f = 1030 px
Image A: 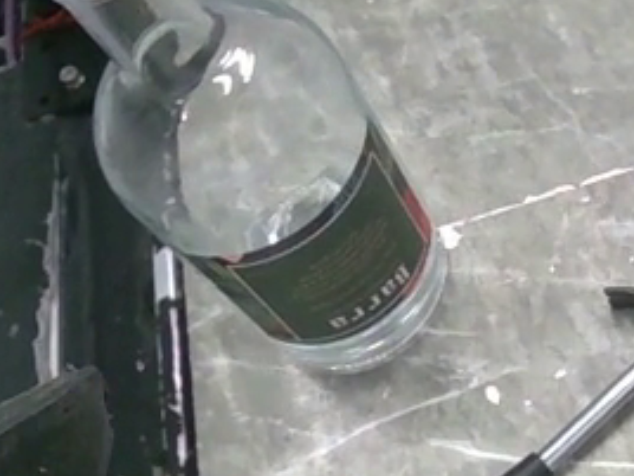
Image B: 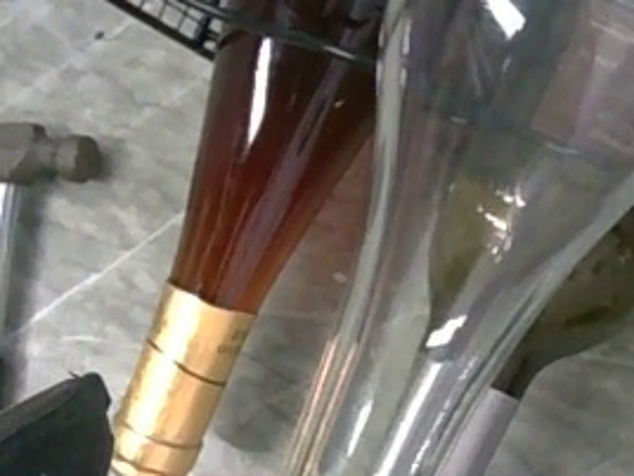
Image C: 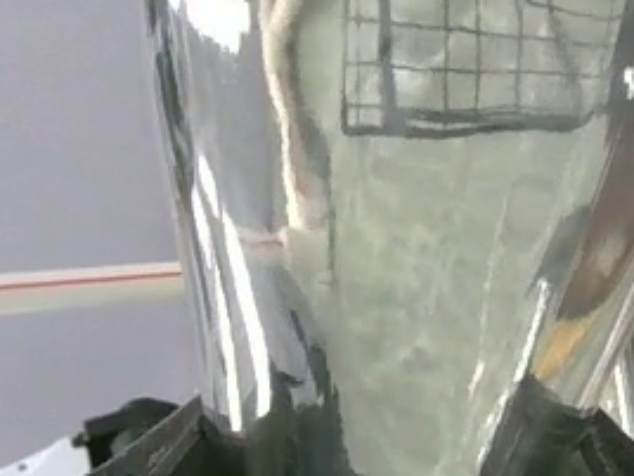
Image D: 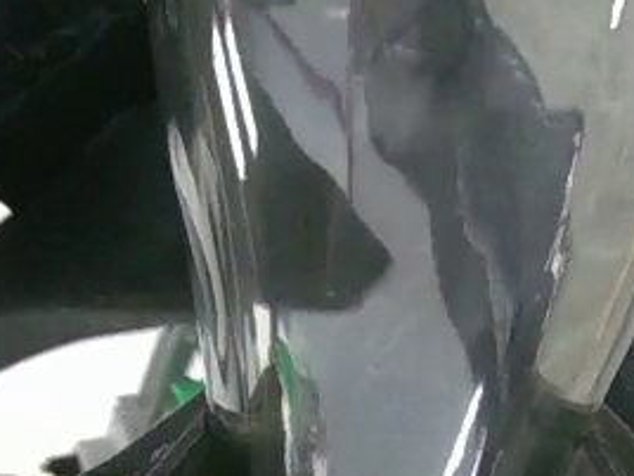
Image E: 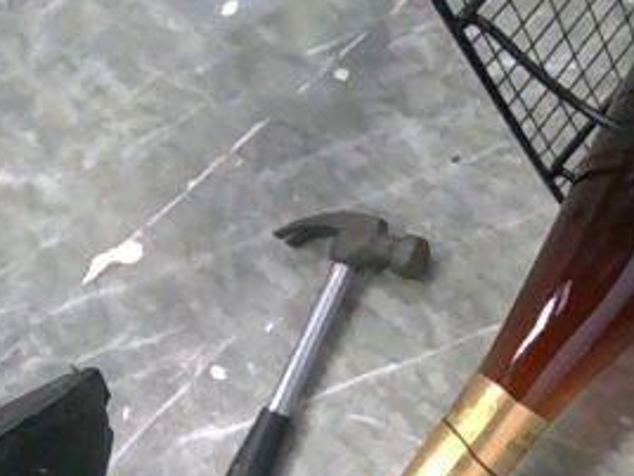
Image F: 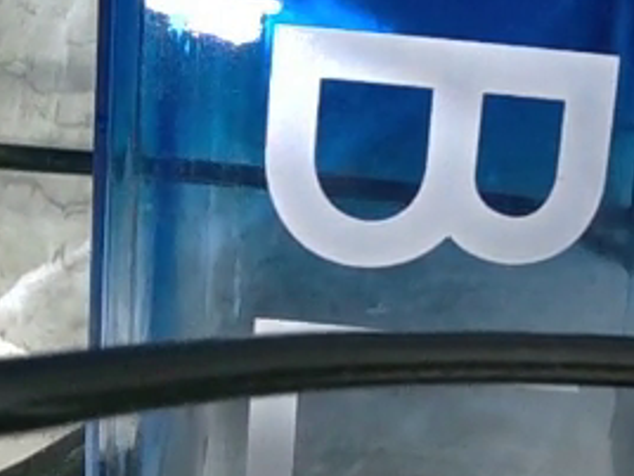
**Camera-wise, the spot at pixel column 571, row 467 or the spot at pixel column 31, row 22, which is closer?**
spot at pixel column 571, row 467

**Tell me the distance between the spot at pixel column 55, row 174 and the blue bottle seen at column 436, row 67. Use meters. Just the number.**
0.087

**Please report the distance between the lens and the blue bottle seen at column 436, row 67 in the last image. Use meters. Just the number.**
0.086

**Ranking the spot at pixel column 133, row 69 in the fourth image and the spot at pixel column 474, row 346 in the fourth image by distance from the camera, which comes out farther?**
spot at pixel column 133, row 69 in the fourth image

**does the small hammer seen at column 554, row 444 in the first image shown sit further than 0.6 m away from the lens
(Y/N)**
N

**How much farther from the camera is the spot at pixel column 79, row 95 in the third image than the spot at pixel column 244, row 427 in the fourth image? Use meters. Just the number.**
0.794

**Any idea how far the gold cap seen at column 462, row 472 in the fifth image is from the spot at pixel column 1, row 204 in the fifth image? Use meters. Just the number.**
0.302

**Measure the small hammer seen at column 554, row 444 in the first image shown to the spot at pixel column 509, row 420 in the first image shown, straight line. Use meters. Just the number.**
0.026

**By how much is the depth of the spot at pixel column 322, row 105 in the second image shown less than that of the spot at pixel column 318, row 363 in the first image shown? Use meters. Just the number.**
0.123

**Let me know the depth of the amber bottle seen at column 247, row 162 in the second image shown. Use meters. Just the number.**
0.313

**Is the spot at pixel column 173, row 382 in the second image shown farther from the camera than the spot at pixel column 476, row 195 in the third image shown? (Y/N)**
Y

